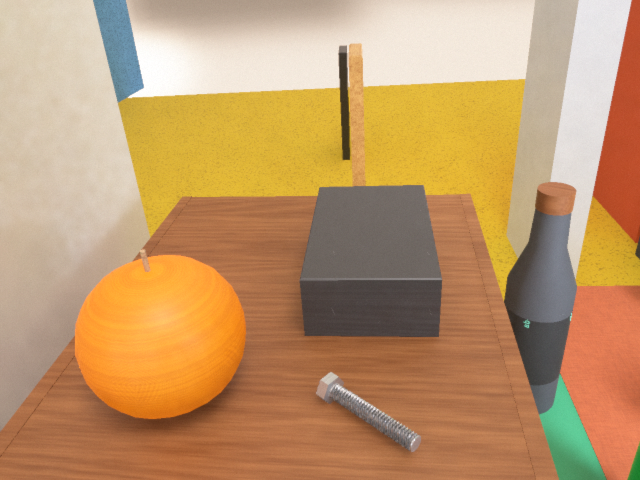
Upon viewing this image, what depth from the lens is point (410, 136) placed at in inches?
138.71

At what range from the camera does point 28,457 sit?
245mm

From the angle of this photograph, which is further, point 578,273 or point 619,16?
point 578,273

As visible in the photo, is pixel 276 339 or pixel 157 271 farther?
pixel 276 339

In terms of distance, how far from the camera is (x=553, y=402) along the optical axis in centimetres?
54.9

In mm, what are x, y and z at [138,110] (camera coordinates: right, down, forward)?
(-1491, -1064, 4487)

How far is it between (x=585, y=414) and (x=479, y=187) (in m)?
2.350

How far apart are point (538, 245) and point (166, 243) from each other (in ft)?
1.014

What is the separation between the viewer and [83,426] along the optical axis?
25.9cm

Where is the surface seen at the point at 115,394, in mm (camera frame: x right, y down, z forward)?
(-85, 65, 228)

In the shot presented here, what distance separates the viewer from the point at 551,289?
0.472 meters

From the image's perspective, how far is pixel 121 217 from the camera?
505 millimetres

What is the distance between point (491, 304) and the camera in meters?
0.322

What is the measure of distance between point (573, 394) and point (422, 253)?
1.184ft

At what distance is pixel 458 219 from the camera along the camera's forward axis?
419 mm

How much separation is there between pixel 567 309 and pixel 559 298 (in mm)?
18

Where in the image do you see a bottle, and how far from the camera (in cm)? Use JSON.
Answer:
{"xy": [544, 292], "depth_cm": 47.4}

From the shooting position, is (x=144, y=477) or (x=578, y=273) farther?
(x=578, y=273)
